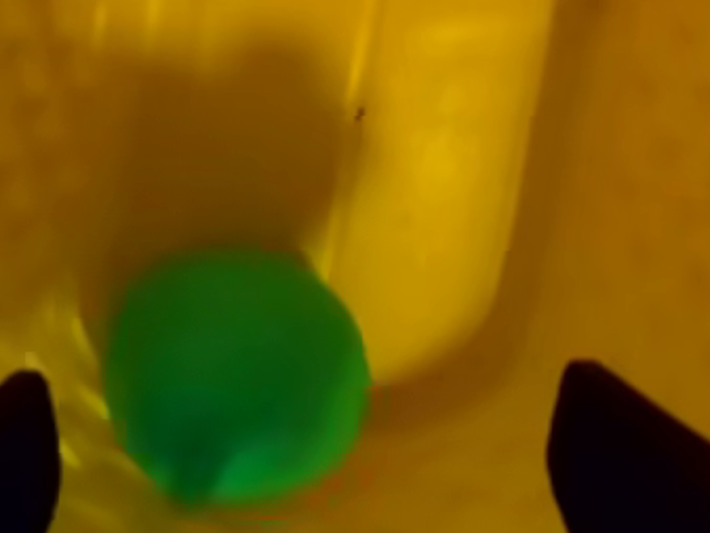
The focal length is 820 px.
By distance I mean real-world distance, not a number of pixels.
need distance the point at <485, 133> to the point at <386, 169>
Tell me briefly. Roughly 2.9 centimeters.
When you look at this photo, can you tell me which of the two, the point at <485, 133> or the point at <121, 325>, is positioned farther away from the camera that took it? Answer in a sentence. My answer is the point at <485, 133>.
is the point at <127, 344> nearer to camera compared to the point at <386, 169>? Yes.
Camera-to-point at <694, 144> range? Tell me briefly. Close to 17.8 centimeters.
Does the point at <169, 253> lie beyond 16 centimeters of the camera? Yes.
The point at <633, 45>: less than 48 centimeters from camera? Yes.
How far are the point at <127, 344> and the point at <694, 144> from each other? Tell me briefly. roughly 13.7 centimeters
